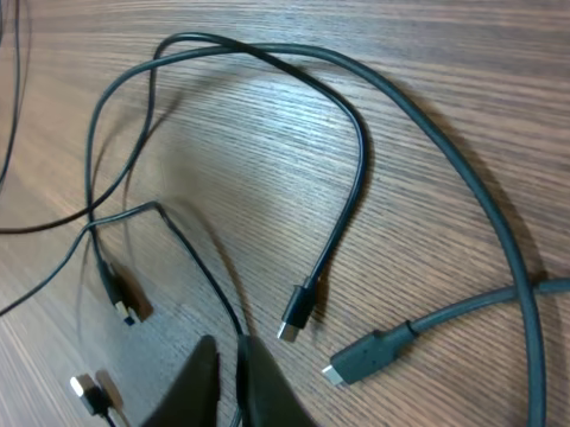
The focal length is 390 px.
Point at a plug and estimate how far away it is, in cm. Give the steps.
Location: (374, 350)
Opposite edges: (361, 339), (378, 369)
Size in the image = sqrt((378 - 361)^2 + (369 - 339)^2) = 34 px
Actual size ≈ 1.2 cm
Distance from the camera = focal length * actual size / size in the image = 390 * 1.2 / 34 = 13.8 cm
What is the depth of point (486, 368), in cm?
11.9
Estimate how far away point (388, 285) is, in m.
0.14
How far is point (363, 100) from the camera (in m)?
0.15
